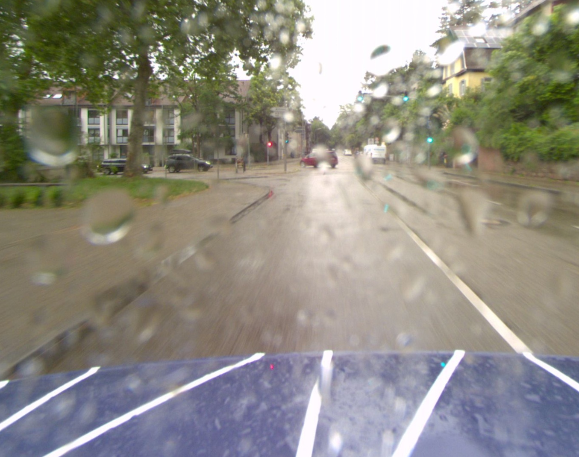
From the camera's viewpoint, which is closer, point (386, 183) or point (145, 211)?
point (145, 211)

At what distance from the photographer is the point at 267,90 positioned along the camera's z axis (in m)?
52.3

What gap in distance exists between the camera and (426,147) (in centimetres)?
3758

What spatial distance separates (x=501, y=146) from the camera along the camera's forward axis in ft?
67.8

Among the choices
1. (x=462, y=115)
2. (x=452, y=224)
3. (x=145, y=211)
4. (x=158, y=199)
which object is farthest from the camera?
(x=462, y=115)

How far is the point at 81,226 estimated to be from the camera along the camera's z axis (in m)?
8.91

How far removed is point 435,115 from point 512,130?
18263 millimetres

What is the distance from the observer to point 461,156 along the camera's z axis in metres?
28.6

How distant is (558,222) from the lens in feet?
53.0

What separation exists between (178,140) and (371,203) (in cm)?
5058

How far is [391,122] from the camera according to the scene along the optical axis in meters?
51.2

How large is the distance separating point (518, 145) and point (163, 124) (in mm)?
49713

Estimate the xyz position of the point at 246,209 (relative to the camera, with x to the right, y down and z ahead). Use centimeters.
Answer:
(-114, -58, 1115)

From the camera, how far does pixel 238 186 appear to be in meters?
19.2

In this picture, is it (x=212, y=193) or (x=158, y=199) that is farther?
(x=212, y=193)

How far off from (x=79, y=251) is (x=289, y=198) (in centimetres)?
785

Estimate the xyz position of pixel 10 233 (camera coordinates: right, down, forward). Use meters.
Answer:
(-5.47, 0.01, 8.49)

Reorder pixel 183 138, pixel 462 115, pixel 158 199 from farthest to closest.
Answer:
1. pixel 183 138
2. pixel 462 115
3. pixel 158 199

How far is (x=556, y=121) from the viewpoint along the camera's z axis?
1998 centimetres

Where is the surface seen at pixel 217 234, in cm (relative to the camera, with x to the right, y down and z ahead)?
(-141, 8, 830)

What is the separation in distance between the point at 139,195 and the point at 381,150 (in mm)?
40106

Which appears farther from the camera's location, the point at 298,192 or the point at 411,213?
the point at 298,192

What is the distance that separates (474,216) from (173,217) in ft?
23.6
